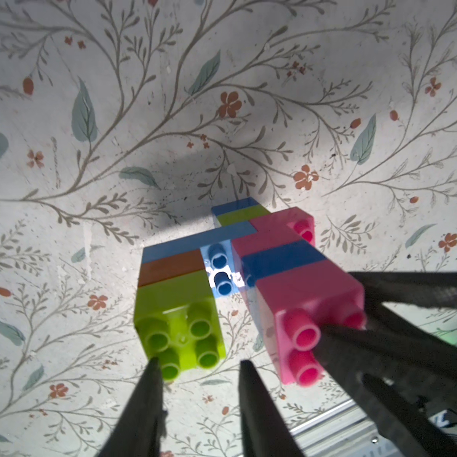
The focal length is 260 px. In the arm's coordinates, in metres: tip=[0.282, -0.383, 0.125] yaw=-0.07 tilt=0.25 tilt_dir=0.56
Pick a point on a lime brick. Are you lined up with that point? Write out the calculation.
Lime brick: at (176, 313)
Where the gripper would land: (204, 358)
Offset right in the image ≈ -0.010 m
Offset up in the image ≈ 0.019 m
Image right, in the arm's axes = (cos(yaw), sin(yaw)) = (cos(-0.07), sin(-0.07)) = (0.998, -0.070)
Image up, in the arm's axes = (-sin(yaw), cos(yaw)) = (0.070, 0.998)
Move = offset right × image right + offset up × image up = -0.010 × (0.998, -0.070) + 0.019 × (0.070, 0.998) = (-0.009, 0.020) m
Target = tip + move = (0.282, -0.383) + (-0.009, 0.020) = (0.273, -0.363) m
Distance to move = √((-0.009)² + 0.020²) = 0.022 m
Lined up (within 0.02 m)? 0.022 ≥ 0.02, so no
